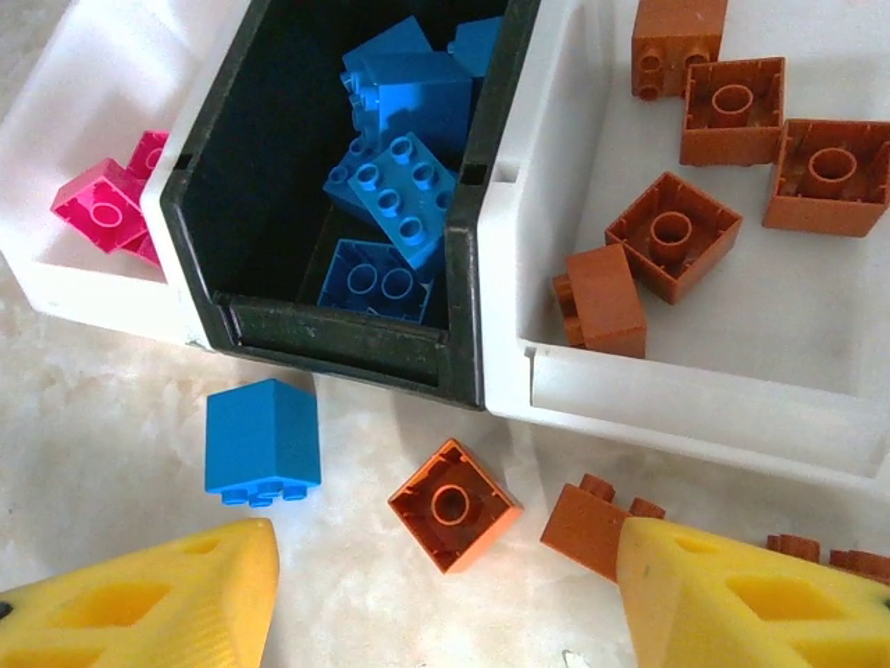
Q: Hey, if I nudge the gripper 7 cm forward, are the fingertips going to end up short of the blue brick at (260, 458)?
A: Yep.
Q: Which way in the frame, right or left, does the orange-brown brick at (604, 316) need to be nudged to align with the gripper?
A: Left.
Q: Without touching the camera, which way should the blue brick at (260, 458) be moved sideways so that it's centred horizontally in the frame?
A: Right.
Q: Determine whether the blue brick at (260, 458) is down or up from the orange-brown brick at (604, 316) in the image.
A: Down.
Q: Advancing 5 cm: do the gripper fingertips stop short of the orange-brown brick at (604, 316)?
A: Yep.
